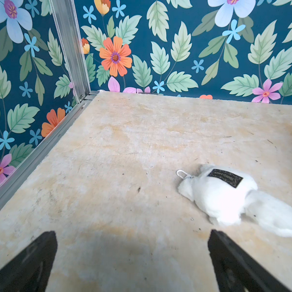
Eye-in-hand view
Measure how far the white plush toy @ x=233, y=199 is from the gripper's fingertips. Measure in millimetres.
115 mm

